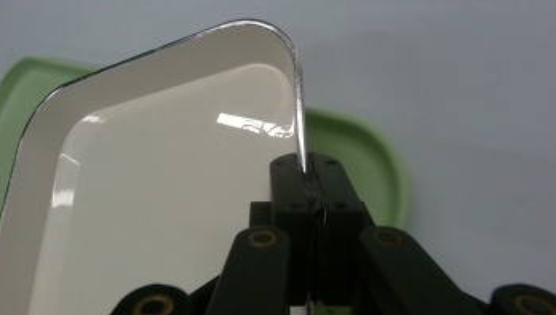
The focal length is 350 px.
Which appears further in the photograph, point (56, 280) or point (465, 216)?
point (56, 280)

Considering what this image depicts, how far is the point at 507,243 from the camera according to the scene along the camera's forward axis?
0.370 feet

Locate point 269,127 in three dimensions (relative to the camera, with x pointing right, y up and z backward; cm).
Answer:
(-0.4, 1.4, -16.7)

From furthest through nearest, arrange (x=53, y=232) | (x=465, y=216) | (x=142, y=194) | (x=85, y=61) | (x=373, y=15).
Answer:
(x=85, y=61)
(x=53, y=232)
(x=142, y=194)
(x=373, y=15)
(x=465, y=216)

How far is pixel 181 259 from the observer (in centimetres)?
16.7

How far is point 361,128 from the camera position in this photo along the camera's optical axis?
0.451ft

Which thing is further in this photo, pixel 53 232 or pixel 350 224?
pixel 53 232

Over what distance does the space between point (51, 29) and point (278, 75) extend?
0.293 metres

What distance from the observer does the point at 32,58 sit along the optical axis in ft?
1.030

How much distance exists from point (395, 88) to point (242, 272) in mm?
115

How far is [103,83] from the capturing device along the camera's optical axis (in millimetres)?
214

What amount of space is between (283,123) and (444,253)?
8.5 centimetres

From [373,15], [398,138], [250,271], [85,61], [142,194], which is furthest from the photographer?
[85,61]

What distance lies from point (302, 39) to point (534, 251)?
5.37 inches

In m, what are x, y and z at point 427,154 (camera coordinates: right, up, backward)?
(0.057, 0.001, -0.133)

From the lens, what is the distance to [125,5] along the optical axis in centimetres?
28.8

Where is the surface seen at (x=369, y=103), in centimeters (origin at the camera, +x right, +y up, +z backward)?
(4.0, 2.4, -15.3)

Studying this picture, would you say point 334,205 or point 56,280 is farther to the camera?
point 56,280

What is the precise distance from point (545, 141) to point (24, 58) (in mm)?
393

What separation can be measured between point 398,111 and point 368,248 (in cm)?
9.0

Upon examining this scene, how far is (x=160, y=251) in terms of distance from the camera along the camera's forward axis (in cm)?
17.5

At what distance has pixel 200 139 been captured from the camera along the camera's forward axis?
18.6 cm

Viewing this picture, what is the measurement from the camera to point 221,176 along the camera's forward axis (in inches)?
6.76
